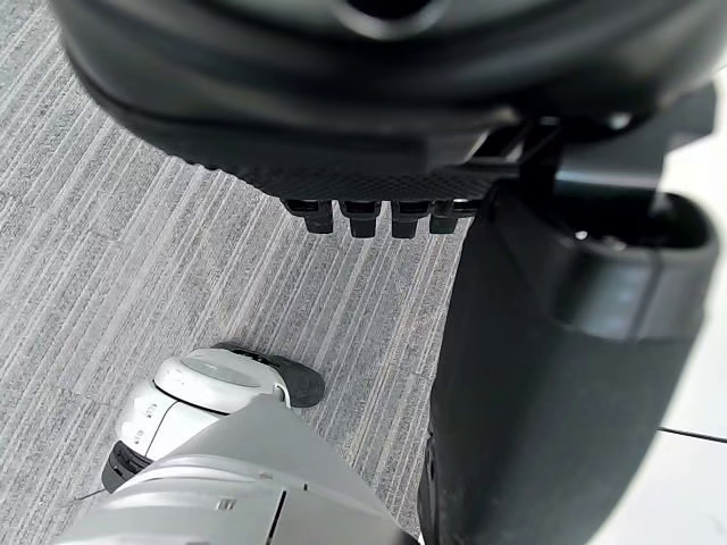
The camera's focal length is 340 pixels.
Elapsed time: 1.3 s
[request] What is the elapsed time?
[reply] 1.3 s
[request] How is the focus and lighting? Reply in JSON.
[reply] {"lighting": "bright, washed out at the right edge", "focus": "nearest black parts blurry, carpet clearer"}
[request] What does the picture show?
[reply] A close-up of black and white robot parts above a gray striped carpet.
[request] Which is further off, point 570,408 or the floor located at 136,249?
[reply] The floor located at 136,249.
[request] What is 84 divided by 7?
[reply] 12
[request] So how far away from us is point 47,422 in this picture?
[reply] 0.501 metres.
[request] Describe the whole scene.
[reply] Large black mechanical parts fill the top and right of the view, with a row of small black finger-like tips below the top part. A white and gray robot part with a dark tip is at the lower left. Beneath them is a gray carpet with light stripes, and the right edge is bright white.
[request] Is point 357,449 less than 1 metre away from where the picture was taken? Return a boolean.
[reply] True
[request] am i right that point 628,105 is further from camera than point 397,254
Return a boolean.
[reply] False
